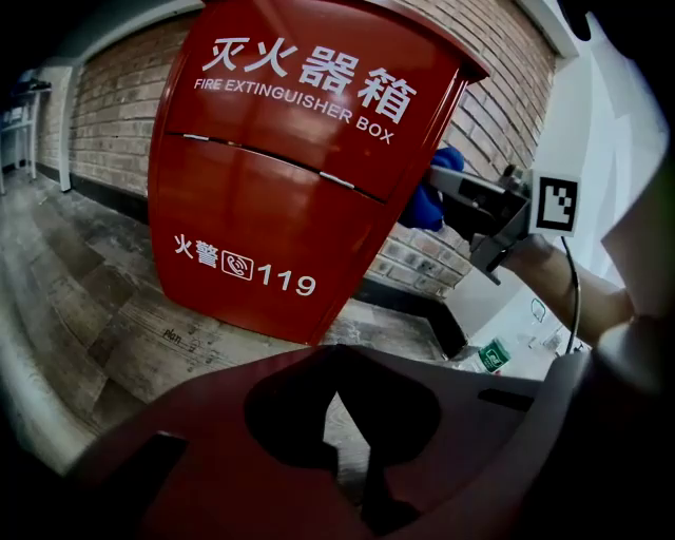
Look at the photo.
| the cloth @ (432, 195) or point (204, 357) farther away | point (204, 357) |
| point (378, 287) depth (from camera) (millimeters) | 507 |
| more remote of point (363, 273) and point (438, 281) | point (438, 281) |
| point (458, 141) → the cloth @ (432, 195) length (millimeters) | 312 |
| range offset point (415, 292) behind point (238, 228) (millimeters) | 364 |
